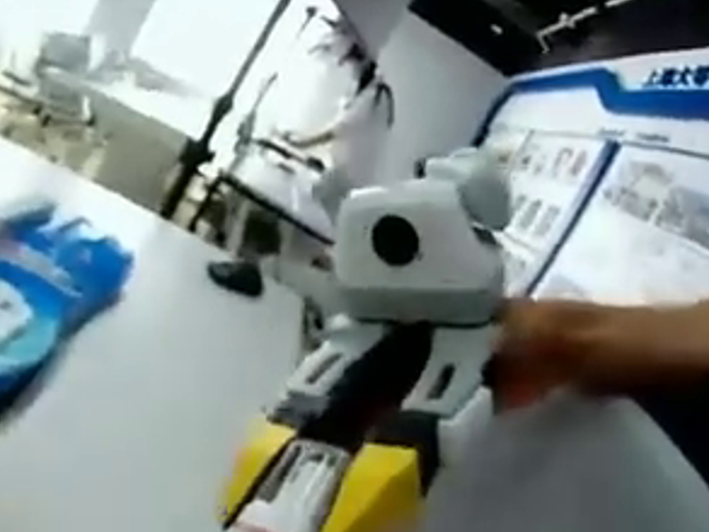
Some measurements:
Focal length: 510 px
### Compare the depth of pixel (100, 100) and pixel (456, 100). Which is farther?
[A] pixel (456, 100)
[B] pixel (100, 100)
[A]

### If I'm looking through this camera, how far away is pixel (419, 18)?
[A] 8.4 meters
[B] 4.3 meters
[B]

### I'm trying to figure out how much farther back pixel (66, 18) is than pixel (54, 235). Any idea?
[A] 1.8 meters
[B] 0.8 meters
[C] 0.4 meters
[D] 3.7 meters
[D]

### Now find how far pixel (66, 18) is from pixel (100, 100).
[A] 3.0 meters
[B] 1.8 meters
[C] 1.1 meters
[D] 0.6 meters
[A]

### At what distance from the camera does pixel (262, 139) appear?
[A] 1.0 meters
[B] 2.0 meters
[B]

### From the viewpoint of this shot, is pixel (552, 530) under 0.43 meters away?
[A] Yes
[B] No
[A]

